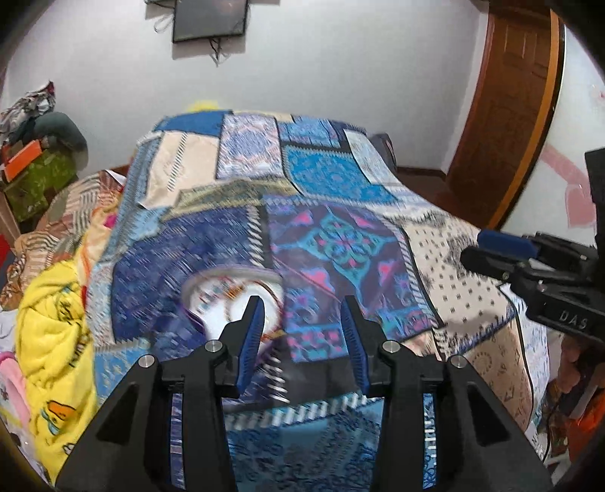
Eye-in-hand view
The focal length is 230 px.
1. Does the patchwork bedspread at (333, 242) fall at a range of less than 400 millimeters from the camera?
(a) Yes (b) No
(a) Yes
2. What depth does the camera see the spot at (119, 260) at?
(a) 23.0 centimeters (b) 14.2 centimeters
(a) 23.0 centimeters
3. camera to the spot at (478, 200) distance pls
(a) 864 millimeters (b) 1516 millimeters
(b) 1516 millimeters
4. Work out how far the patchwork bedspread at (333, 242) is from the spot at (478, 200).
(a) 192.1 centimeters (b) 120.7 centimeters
(a) 192.1 centimeters
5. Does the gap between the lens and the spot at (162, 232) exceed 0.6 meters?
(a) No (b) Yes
(a) No
